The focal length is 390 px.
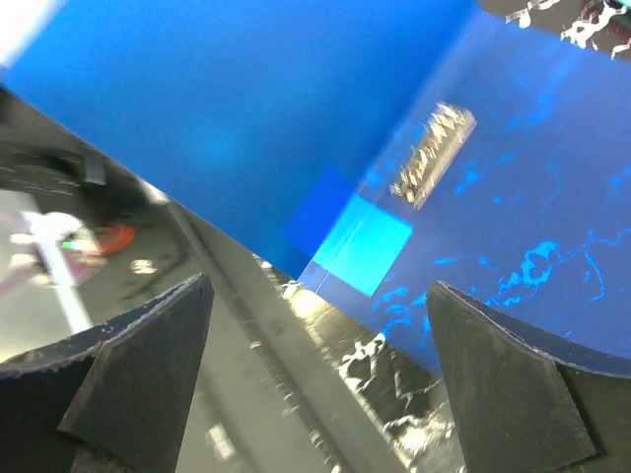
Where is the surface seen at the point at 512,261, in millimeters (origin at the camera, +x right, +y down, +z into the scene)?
(158, 17, 315)

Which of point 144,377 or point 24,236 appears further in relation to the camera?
point 24,236

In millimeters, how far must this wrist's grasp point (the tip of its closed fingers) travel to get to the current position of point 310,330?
183

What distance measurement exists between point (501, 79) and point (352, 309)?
0.272 meters

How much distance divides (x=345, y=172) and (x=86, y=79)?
20.8cm

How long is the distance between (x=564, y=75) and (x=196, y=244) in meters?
0.391

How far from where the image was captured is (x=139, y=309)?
10.6 centimetres

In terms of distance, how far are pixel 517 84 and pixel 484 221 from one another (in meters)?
0.153

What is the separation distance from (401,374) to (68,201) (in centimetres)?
30.2

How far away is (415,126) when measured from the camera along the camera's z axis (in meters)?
0.375

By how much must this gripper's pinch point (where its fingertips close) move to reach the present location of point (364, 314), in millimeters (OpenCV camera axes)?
(39, 42, 171)

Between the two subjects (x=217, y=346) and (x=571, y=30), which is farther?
(x=571, y=30)

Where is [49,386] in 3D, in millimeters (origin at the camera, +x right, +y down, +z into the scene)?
(-43, 23, 61)

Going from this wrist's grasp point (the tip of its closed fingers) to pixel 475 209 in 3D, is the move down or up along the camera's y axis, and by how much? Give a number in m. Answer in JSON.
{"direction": "up", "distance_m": 0.047}

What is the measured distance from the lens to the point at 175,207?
38.4 cm

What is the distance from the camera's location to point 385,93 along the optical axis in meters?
0.349

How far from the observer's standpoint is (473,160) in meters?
0.353

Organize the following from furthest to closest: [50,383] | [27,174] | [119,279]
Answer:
[119,279] > [27,174] > [50,383]

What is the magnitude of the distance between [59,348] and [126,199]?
323 mm

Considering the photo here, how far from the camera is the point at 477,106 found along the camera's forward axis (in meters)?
0.372

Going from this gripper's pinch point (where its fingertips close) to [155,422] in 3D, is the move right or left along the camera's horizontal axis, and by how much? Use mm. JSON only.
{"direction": "left", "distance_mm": 41}

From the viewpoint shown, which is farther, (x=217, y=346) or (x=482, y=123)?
(x=482, y=123)

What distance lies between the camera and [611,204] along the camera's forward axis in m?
0.319

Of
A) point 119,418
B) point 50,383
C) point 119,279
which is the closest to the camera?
point 50,383

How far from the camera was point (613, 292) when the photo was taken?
0.295m

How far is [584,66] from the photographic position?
369 mm

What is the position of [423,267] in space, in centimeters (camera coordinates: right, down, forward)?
(8.8, 2.3, 32.5)
